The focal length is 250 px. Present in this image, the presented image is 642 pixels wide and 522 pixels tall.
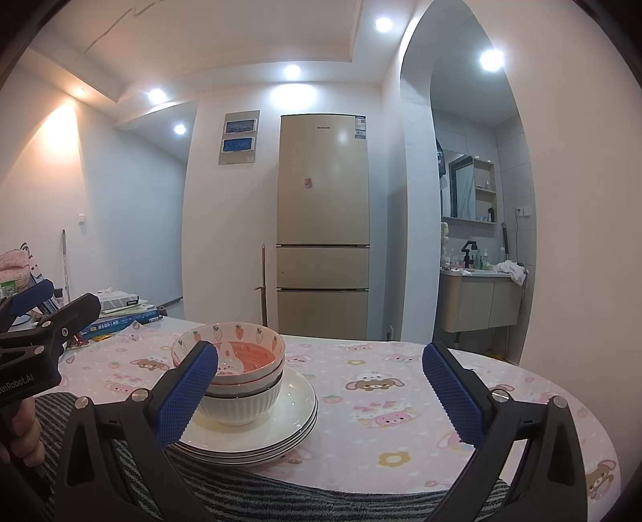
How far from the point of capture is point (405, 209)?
1.454 meters

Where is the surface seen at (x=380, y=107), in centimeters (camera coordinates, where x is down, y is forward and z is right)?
(-141.8, 174.7, 51.7)

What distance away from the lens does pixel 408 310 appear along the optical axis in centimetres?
145.9

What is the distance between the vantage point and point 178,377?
73mm

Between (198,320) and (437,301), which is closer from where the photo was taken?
(437,301)

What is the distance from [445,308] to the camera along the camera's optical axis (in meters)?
1.518

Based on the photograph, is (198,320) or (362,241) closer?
(362,241)

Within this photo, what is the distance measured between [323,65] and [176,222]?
3.081 meters

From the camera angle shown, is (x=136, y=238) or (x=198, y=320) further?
(x=136, y=238)

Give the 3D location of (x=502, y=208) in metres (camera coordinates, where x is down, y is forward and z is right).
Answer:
(-0.589, 1.808, 1.714)

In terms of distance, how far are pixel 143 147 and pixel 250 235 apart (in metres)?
2.328

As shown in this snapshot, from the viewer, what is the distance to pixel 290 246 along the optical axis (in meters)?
1.350

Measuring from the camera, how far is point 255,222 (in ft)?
5.967

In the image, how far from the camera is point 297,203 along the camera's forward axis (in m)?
1.330

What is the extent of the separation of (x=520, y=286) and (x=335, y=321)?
146.4cm

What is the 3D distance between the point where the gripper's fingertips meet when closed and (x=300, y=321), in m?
1.280

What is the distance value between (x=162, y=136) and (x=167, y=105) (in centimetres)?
75.9

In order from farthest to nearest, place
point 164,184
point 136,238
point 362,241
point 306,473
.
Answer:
point 164,184 > point 136,238 > point 362,241 > point 306,473

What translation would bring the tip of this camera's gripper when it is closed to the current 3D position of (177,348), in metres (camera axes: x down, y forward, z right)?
(0.045, 0.091, -0.153)

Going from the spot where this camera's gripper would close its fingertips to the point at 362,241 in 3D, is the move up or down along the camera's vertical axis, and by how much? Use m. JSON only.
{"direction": "up", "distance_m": 0.202}

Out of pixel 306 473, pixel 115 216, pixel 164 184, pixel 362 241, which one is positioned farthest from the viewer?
pixel 164 184

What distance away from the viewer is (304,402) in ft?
0.867

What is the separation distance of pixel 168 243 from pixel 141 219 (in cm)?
70.3

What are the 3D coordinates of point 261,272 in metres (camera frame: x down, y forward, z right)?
(0.013, 1.834, -0.452)

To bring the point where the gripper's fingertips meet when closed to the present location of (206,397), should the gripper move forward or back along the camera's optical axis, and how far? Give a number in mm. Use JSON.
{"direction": "forward", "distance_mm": 53}

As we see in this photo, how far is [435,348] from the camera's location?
0.096 m

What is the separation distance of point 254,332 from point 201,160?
203.6 cm
